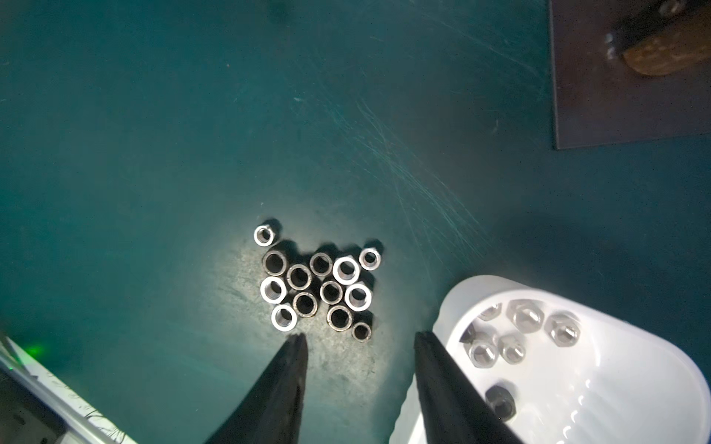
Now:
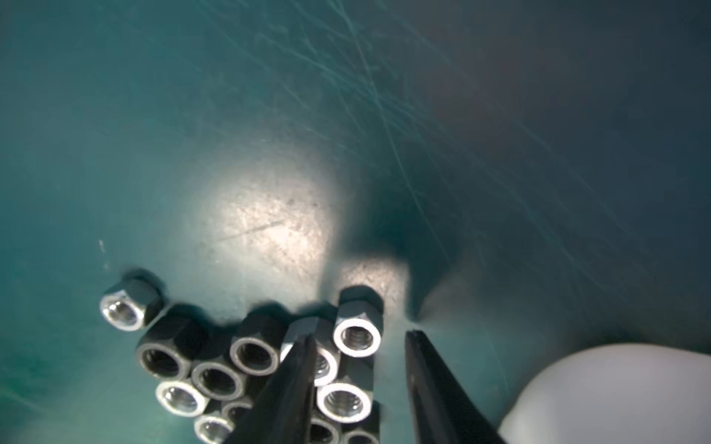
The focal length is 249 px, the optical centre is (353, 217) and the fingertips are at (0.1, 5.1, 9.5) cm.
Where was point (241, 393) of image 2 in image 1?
[308, 285]
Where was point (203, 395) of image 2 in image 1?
[286, 287]
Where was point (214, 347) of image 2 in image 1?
[299, 261]
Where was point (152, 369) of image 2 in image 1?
[267, 268]
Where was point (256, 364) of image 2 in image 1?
[320, 269]
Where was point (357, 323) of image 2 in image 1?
[371, 251]
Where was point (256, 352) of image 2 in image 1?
[321, 262]
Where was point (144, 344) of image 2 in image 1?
[270, 251]
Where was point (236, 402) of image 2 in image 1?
[304, 292]
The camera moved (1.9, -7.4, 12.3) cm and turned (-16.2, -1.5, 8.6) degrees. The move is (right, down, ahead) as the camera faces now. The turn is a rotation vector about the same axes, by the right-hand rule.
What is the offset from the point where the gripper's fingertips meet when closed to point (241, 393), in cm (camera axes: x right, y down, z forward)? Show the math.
Match in image 1: (308, 285)
Lens distortion: small
Without the rotation = (308, 285) rotated by (16.2, 1.5, -8.6) degrees = (321, 218)
Disparity in y = 218 − 393 = -175 px
Pixels from centre = 218 − 217 = 1 px
Depth = (focal length × move down − pixels from centre × move ahead) ÷ disparity = (249 × (-7.4) − 1 × 12.3) ÷ (-175) = (-1842.6 − 12.3) ÷ (-175) = -1854.9 ÷ (-175) = 10.6 cm
Right of the camera ≈ -4.8 cm
Down from the camera ≈ 7.0 cm
From the fingertips = (right, down, depth) − fingertips = (-4.8, 7.0, 10.6) − (0.1, 5.1, 9.5) = (-4.9, 1.9, 1.1) cm
Between the fingers? no
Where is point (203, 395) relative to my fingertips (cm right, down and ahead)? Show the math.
Match in image 1: (286, 287)
Lens distortion: small
Without the rotation = (286, 287) rotated by (16.2, 1.5, -8.6) degrees = (301, 223)
Disparity in y = 223 − 395 = -172 px
Pixels from centre = 223 − 217 = 6 px
Depth = (focal length × move down − pixels from centre × move ahead) ÷ disparity = (249 × (-7.4) − 6 × 12.3) ÷ (-172) = (-1842.6 − 73.8) ÷ (-172) = -1916.4 ÷ (-172) = 11.1 cm
Right of the camera ≈ -6.7 cm
Down from the camera ≈ 7.4 cm
From the fingertips = (right, down, depth) − fingertips = (-6.7, 7.4, 11.1) − (0.1, 5.1, 9.5) = (-6.8, 2.3, 1.6) cm
Between the fingers? no
